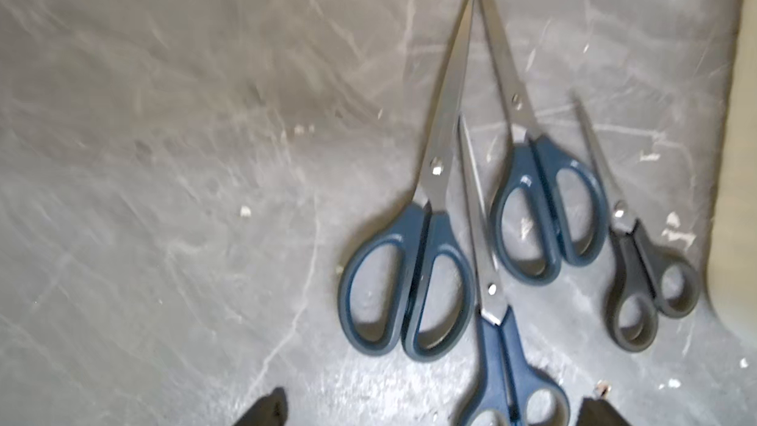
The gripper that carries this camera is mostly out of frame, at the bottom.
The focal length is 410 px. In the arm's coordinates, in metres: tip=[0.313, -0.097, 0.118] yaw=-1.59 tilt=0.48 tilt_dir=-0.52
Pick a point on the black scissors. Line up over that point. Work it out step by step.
Black scissors: at (643, 296)
Going straight down, the gripper lands at: (370, 290)
Error right in the picture ≈ 0.152 m
Error up in the picture ≈ -0.011 m
Picture right, in the arm's axes = (cos(yaw), sin(yaw)) = (cos(-1.59), sin(-1.59)) = (-0.019, -1.000)
Picture up, in the arm's axes = (-sin(yaw), cos(yaw)) = (1.000, -0.019)
Move = error right * picture right + error up * picture up = 0.152 * (-0.019, -1.000) + (-0.011) * (1.000, -0.019) = (-0.014, -0.152) m
Goal = tip + move = (0.313, -0.097) + (-0.014, -0.152) = (0.299, -0.249) m
Distance to move = sqrt((-0.014)^2 + (-0.152)^2) = 0.153 m
Lined up before moving (within 0.02 m)? 0.153 >= 0.02, so no
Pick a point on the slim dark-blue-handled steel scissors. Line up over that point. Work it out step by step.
Slim dark-blue-handled steel scissors: at (538, 158)
Going straight down, the gripper lands at: (370, 290)
Error right in the picture ≈ 0.086 m
Error up in the picture ≈ 0.061 m
Picture right, in the arm's axes = (cos(yaw), sin(yaw)) = (cos(-1.59), sin(-1.59)) = (-0.019, -1.000)
Picture up, in the arm's axes = (-sin(yaw), cos(yaw)) = (1.000, -0.019)
Move = error right * picture right + error up * picture up = 0.086 * (-0.019, -1.000) + 0.061 * (1.000, -0.019) = (0.059, -0.087) m
Goal = tip + move = (0.313, -0.097) + (0.059, -0.087) = (0.372, -0.184) m
Distance to move = sqrt(0.059^2 + (-0.087)^2) = 0.105 m
Lined up before moving (within 0.02 m)? 0.105 >= 0.02, so no
